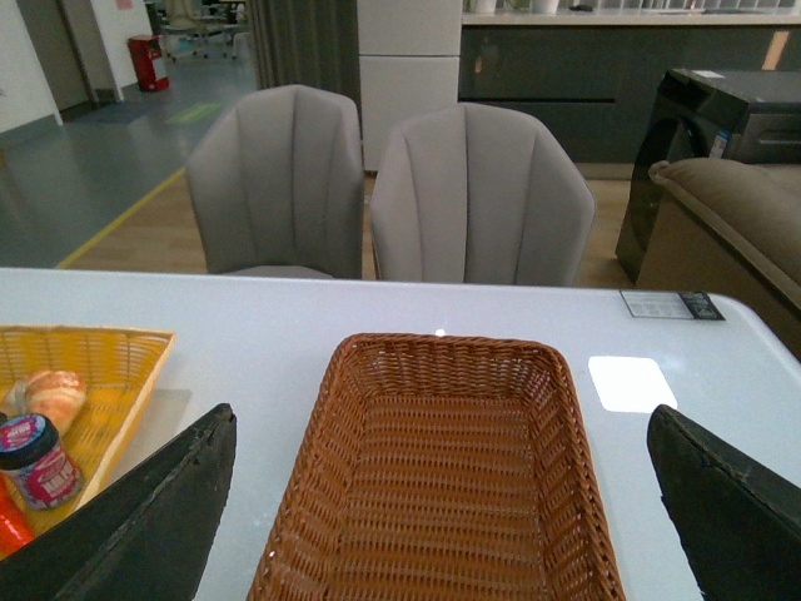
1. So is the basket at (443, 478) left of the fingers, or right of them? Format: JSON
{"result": "right"}
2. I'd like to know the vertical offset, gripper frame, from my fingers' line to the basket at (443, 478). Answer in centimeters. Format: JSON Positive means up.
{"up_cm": -31.2}
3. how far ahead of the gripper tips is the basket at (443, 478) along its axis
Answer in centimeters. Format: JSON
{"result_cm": 25.5}
